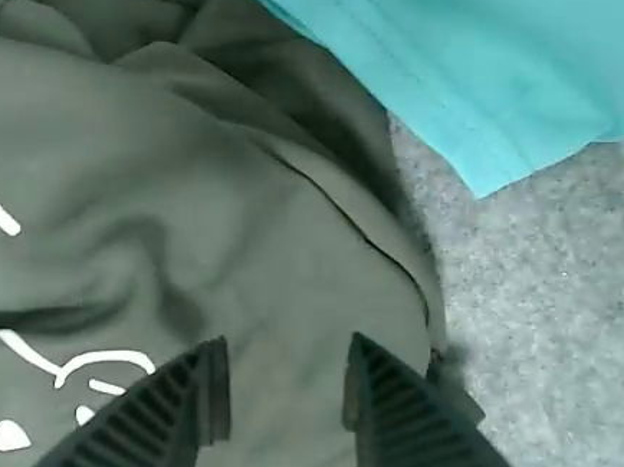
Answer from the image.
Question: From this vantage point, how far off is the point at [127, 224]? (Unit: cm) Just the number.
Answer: 16.1

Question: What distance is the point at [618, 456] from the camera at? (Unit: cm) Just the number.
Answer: 23.2

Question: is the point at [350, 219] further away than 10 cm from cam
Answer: Yes.

